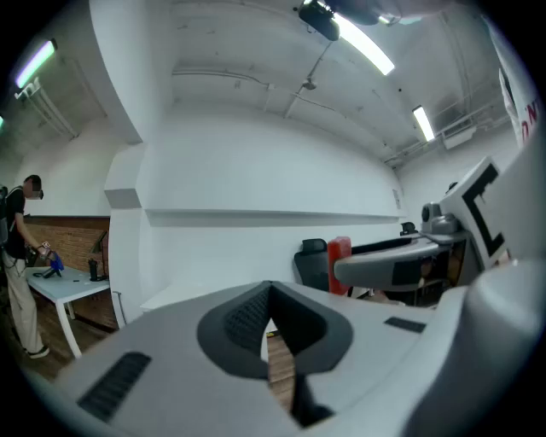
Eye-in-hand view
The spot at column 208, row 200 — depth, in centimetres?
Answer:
113.5 cm
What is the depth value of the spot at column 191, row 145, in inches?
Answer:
45.8 in
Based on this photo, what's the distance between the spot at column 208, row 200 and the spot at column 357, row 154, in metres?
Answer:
2.928 m
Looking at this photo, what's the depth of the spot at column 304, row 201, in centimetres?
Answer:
150.6 cm
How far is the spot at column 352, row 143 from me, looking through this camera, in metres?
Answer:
2.353 m
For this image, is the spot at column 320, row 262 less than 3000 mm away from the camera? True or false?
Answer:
true
